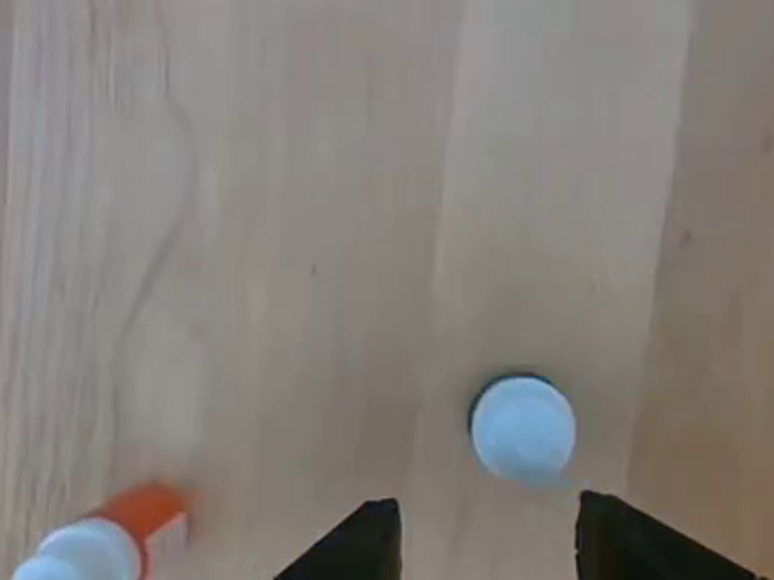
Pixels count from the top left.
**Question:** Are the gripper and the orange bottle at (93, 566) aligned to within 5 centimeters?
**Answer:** No.

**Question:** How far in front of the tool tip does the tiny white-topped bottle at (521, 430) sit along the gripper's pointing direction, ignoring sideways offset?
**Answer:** 2.3 centimeters.

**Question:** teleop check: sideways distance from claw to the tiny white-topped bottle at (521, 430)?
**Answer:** Right 0.9 centimeters.

